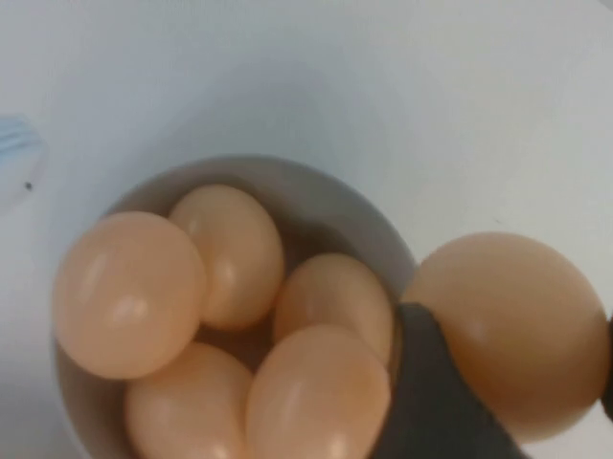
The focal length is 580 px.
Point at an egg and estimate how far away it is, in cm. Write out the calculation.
Pixel: (518, 313)
Endpoints: (457, 239), (586, 410)
Apparent span = sqrt((586 - 457)^2 + (410 - 239)^2) = 214 px
Real span: about 4.3 cm
Distance = focal length * real span / apparent span = 580 * 4.3 / 214 = 11.7 cm
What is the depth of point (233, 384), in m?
0.18
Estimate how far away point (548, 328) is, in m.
0.11
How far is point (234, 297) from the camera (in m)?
0.19
